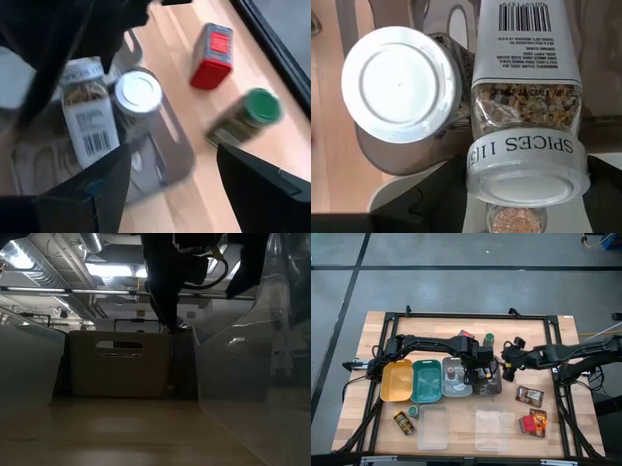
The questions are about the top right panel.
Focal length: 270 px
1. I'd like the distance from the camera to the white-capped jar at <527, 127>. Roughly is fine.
about 9 cm
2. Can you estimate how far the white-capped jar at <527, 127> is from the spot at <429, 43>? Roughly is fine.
about 5 cm
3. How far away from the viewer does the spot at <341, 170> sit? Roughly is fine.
about 24 cm
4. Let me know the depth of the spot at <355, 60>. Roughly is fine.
about 10 cm
